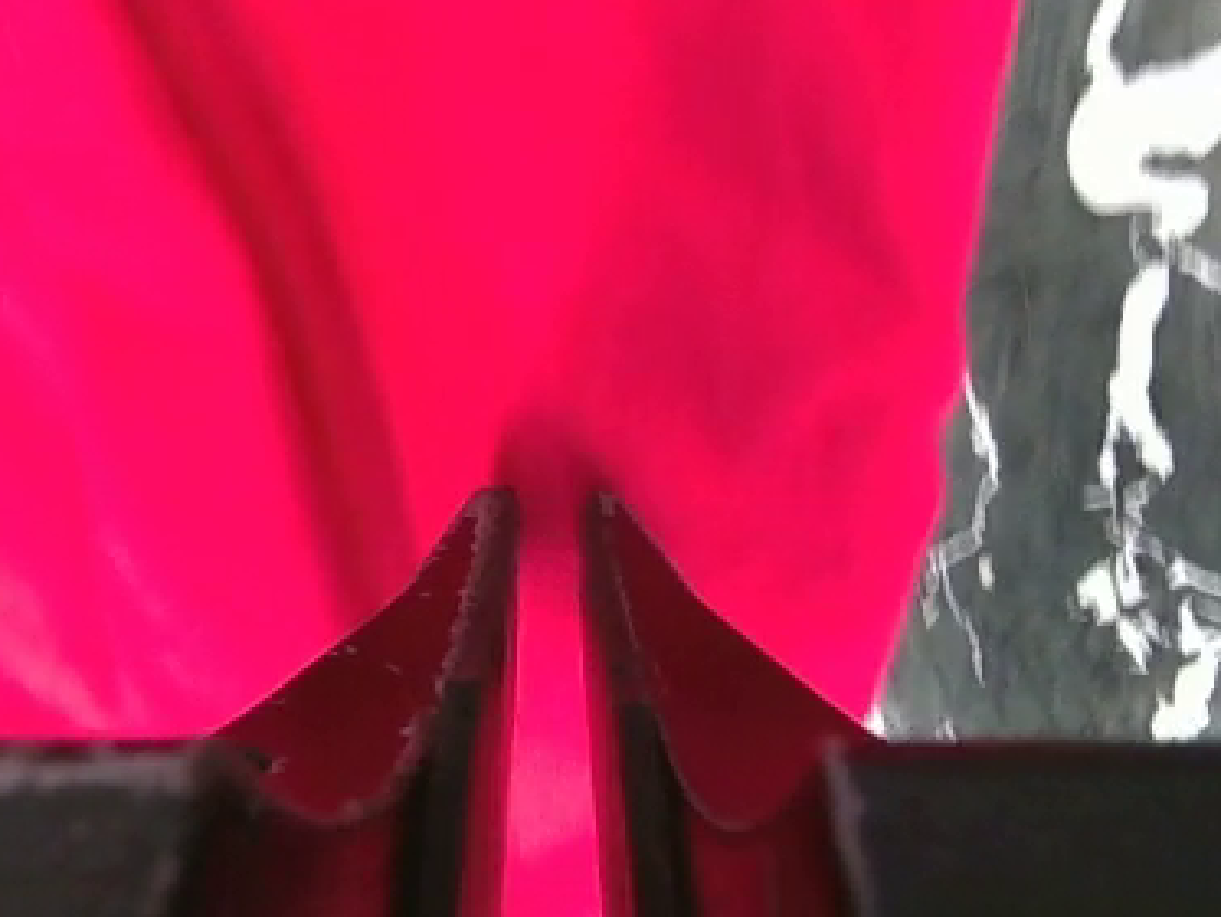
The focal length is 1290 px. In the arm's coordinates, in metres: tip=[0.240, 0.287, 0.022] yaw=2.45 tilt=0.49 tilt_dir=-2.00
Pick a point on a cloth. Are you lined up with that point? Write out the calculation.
Cloth: pixel (178, 70)
Going straight down, the gripper lands at: (549, 512)
Gap right in the image: about -0.038 m
Gap up in the image: about 0.053 m
Image right, in the arm's axes = (cos(yaw), sin(yaw)) = (cos(2.45), sin(2.45)) = (-0.770, 0.638)
Image up, in the arm's axes = (-sin(yaw), cos(yaw)) = (-0.638, -0.770)
Move = gap right * image right + gap up * image up = -0.038 * (-0.770, 0.638) + 0.053 * (-0.638, -0.770) = (-0.005, -0.065) m
New position = tip + move = (0.240, 0.287) + (-0.005, -0.065) = (0.235, 0.222) m
Distance to move = sqrt((-0.005)^2 + (-0.065)^2) = 0.065 m
Lined up (within 0.02 m)? 0.065 >= 0.02, so no
